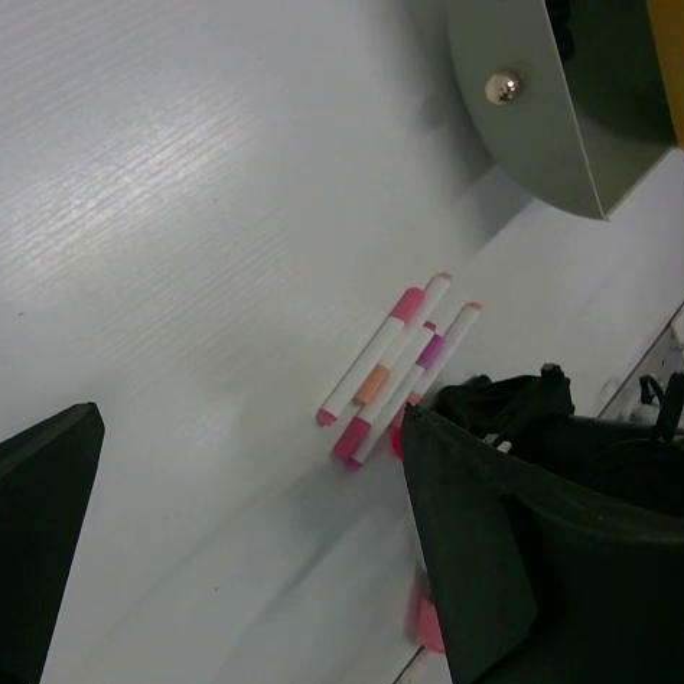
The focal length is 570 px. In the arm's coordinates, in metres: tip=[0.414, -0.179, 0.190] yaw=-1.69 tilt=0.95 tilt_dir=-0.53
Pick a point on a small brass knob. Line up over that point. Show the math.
Small brass knob: at (504, 85)
Where the gripper would land: (96, 374)
Error right in the picture ≈ 0.248 m
Error up in the picture ≈ 0.179 m
Picture right, in the arm's axes = (cos(yaw), sin(yaw)) = (cos(-1.69), sin(-1.69)) = (-0.119, -0.993)
Picture up, in the arm's axes = (-sin(yaw), cos(yaw)) = (0.993, -0.119)
Move = error right × picture right + error up × picture up = 0.248 × (-0.119, -0.993) + 0.179 × (0.993, -0.119) = (0.148, -0.268) m
New position = tip + move = (0.414, -0.179) + (0.148, -0.268) = (0.562, -0.447) m
Length of the move = √(0.148² + (-0.268)²) = 0.306 m
Lined up already (within 0.02 m)? 0.306 ≥ 0.02, so no
